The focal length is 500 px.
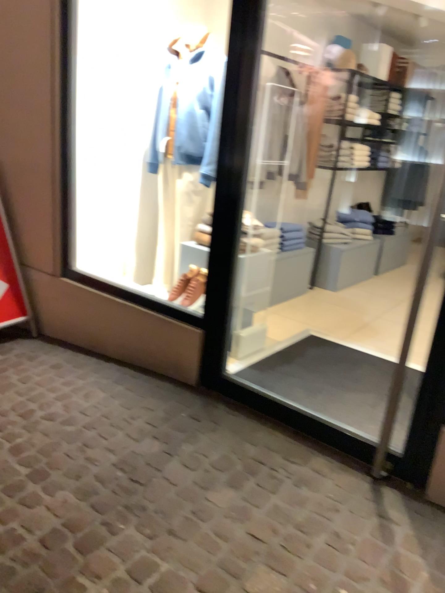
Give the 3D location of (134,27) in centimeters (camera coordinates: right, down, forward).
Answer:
(-52, -157, 297)

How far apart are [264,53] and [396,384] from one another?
2.44 meters

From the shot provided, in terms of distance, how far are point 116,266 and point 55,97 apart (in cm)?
110

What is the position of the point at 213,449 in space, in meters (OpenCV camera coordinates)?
(-0.04, 0.68, 2.13)

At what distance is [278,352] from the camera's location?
3.28 m

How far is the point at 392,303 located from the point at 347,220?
2.77 ft

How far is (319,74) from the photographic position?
3.78 m

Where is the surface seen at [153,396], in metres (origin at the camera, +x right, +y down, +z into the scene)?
(-0.35, 0.54, 2.53)

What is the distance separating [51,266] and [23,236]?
31 centimetres

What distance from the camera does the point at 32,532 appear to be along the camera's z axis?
168 centimetres

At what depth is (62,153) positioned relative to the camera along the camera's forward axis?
294cm

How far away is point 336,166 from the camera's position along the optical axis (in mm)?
4094

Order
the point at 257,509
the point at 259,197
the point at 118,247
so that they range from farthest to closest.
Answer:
the point at 259,197 → the point at 118,247 → the point at 257,509

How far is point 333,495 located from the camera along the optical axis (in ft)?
6.26

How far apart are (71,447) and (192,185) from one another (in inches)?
65.5

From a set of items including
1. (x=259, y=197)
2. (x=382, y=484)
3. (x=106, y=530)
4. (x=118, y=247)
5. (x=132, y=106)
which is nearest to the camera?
(x=106, y=530)

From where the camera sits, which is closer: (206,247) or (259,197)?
(206,247)

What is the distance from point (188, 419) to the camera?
7.63 ft

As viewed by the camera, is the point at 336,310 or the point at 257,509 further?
the point at 336,310

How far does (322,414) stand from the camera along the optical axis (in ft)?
7.90

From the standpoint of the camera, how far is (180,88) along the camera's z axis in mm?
2832

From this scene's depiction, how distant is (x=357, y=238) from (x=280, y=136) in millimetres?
1413

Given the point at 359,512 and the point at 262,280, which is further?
the point at 262,280
